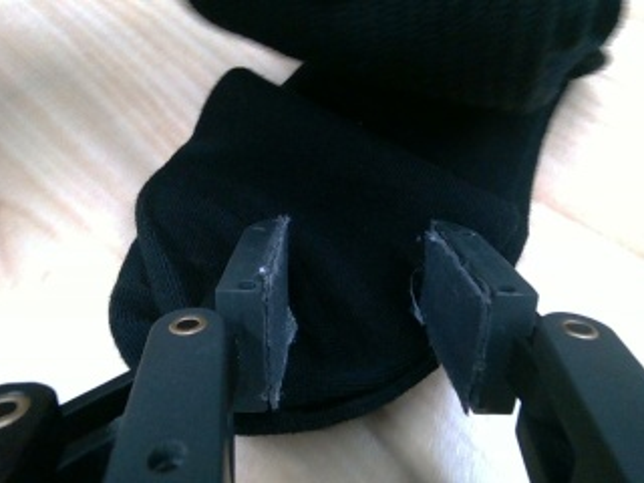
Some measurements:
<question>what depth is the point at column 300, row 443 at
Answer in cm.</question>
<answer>9.1 cm</answer>
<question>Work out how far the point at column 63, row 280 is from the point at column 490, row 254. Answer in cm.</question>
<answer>10.5 cm</answer>
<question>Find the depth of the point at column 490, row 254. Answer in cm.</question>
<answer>7.8 cm</answer>
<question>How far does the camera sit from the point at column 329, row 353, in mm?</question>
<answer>94 mm</answer>
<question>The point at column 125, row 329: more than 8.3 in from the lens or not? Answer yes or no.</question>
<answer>no</answer>
